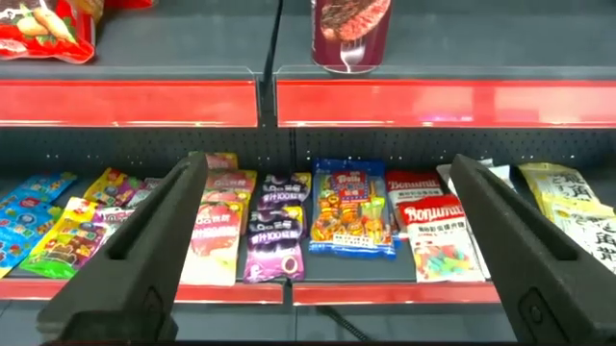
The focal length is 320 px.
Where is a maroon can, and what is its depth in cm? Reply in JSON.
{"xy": [349, 20], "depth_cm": 24.4}
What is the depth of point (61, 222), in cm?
63.9
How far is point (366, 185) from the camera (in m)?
0.67
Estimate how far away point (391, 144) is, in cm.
69.8
